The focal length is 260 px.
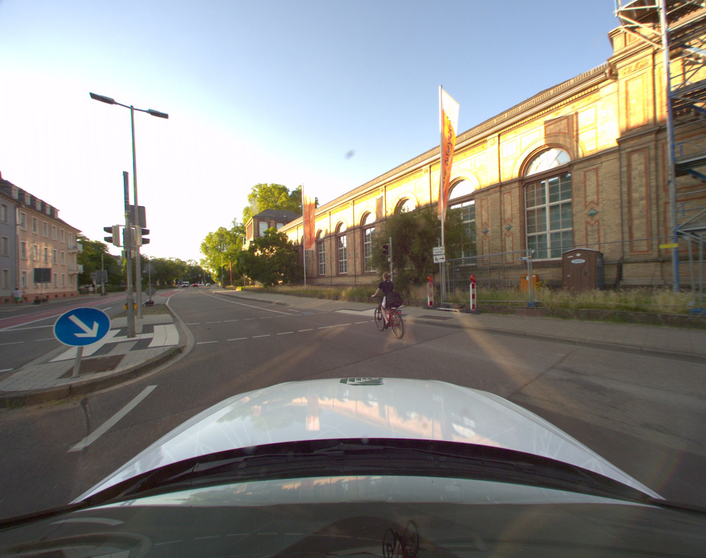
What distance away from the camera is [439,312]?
10649 mm

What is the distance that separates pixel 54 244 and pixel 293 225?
34.1 metres

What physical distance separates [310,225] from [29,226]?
120 feet

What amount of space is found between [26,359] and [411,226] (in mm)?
13466

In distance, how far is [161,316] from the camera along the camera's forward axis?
11.3 metres

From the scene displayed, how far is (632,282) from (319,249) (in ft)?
95.5

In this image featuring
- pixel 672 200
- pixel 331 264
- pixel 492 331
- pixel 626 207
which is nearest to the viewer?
pixel 492 331

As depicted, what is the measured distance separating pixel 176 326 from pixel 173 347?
4454 mm

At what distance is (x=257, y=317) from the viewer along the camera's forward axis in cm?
1170

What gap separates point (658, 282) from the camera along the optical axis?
9.64 meters

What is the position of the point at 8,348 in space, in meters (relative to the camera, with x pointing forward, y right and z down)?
(6.83, -9.04, 1.81)

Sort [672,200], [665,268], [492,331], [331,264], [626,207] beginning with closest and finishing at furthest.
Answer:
[492,331] → [672,200] → [665,268] → [626,207] → [331,264]

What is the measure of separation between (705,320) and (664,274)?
15.3 ft

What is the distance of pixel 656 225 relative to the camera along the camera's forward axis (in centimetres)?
974

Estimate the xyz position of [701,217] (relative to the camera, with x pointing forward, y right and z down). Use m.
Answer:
(8.92, 11.61, -1.99)

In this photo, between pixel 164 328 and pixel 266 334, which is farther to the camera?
pixel 164 328

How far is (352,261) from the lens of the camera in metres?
27.5

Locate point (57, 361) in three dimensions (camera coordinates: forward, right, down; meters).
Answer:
(4.94, -5.62, 1.55)

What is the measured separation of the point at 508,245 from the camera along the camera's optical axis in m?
14.8

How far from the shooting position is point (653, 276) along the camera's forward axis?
9781 mm

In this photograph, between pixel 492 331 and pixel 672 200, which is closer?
pixel 492 331

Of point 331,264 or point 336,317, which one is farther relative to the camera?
point 331,264

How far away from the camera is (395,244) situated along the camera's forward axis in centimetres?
1488
